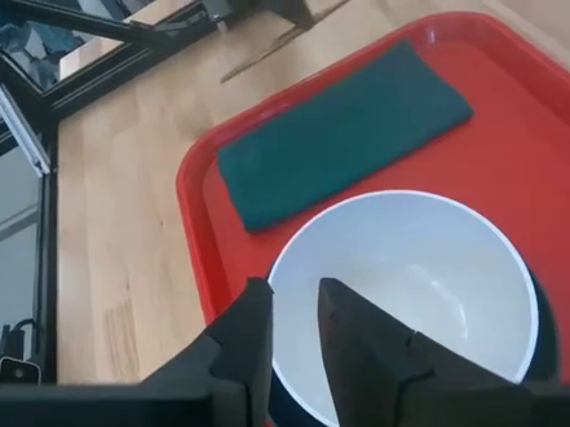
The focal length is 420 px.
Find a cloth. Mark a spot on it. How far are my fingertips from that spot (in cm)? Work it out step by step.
Where the fingertips would meet: pixel (300, 303), depth ≈ 10.9 cm
Cloth: pixel (371, 118), depth ≈ 41.0 cm
Forward = object depth - fingertip depth = 41.0 - 10.9 = 30.1 cm
Right of the fingertips ≈ 10.0 cm
Down from the fingertips ≈ -13.1 cm
Distance = √(forward² + right² + down²) = √(30.1² + 10.0² + (-13.1)²) = 34.3 cm
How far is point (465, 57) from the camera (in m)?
0.411
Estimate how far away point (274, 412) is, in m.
0.276
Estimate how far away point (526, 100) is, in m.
0.363
